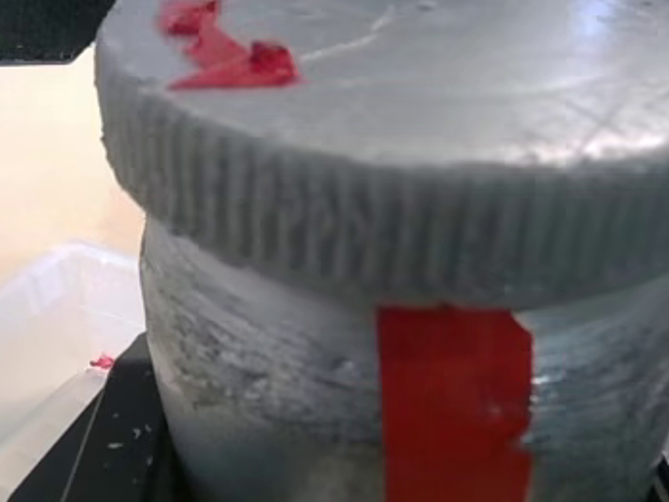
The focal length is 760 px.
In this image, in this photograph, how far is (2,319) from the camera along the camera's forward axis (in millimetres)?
282

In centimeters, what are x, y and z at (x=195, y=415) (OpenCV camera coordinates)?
(-1.1, 1.3, 6.0)

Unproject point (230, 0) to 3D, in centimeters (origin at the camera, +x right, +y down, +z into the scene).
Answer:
(-0.9, -2.1, 6.3)

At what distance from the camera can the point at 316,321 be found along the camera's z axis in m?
0.05

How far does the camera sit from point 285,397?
0.05m

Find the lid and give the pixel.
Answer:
(425, 107)

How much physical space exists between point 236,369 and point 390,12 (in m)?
0.03

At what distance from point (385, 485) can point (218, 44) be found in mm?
35

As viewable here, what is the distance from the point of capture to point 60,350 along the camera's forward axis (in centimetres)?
26.6

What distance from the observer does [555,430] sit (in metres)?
0.05

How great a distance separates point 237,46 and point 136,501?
3.7 cm

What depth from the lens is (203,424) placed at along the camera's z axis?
0.06 m

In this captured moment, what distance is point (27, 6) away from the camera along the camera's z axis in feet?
0.25

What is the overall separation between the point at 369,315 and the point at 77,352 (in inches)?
9.24

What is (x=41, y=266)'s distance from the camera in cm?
29.7
